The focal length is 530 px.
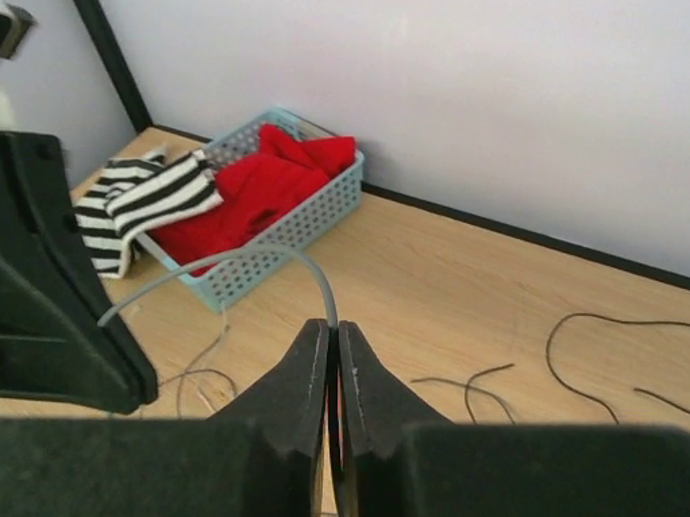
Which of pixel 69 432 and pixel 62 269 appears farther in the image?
pixel 62 269

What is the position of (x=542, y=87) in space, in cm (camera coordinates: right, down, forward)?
(21.3, -18.8, 57.9)

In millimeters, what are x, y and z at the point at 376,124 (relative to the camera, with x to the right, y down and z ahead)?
(38, -187, 739)

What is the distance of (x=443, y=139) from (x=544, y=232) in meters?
0.189

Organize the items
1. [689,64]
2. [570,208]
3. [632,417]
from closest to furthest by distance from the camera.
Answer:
[689,64]
[632,417]
[570,208]

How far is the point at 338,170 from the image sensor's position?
2.382ft

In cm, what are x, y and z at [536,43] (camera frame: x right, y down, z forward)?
(19.7, -22.3, 55.0)

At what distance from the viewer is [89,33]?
0.891m

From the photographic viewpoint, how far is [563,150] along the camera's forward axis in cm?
62.2

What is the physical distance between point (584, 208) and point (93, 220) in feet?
2.304

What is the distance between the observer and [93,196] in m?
0.846

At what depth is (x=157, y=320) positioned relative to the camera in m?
0.680

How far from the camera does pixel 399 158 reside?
76.3 cm

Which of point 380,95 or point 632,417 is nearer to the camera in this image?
point 632,417

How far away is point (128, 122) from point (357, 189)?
0.534 meters

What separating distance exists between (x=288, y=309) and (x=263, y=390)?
583 mm

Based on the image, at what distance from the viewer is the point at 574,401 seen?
0.547 m

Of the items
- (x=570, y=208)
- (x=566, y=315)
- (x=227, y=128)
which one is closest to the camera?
(x=566, y=315)

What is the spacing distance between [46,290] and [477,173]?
0.605 m

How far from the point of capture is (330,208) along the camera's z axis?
2.367 feet

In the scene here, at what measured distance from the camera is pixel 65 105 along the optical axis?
89.0 centimetres

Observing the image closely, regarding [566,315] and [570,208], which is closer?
[566,315]

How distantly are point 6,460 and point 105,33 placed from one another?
3.346ft
